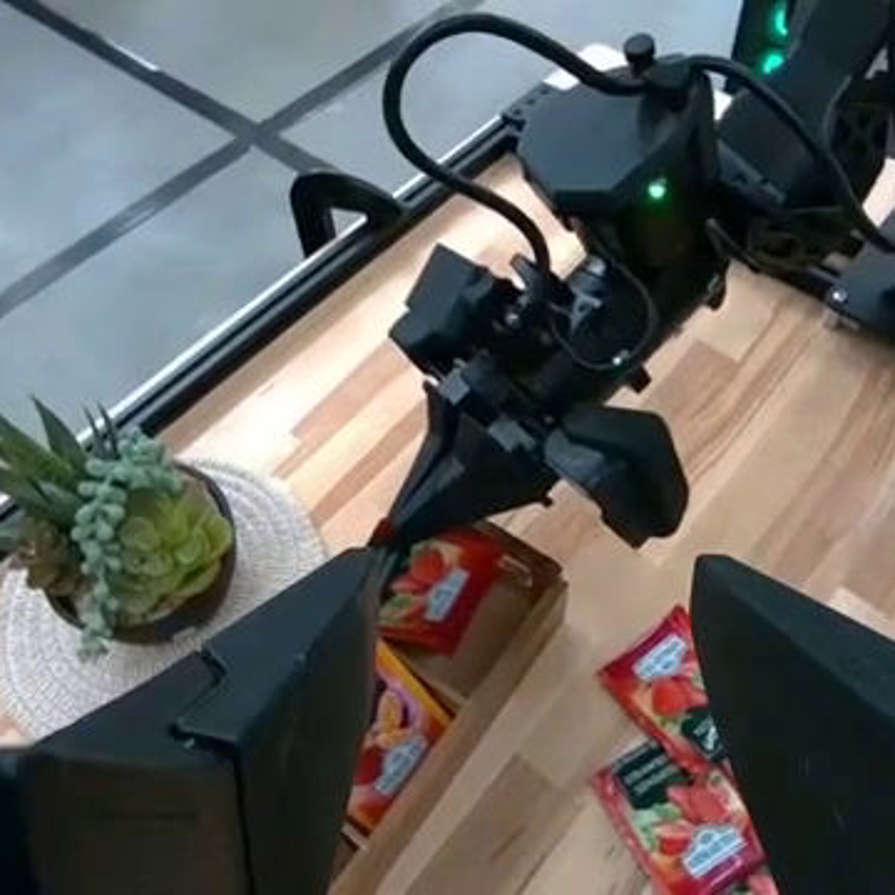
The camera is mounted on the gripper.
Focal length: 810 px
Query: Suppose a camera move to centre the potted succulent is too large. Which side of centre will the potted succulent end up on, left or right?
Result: right
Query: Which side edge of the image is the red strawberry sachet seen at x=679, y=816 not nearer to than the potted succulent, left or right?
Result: left
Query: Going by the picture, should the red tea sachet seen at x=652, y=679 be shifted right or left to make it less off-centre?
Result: left
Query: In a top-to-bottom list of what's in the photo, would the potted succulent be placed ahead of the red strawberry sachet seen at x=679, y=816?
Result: yes
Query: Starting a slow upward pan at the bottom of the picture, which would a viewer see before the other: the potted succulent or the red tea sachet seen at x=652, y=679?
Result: the red tea sachet
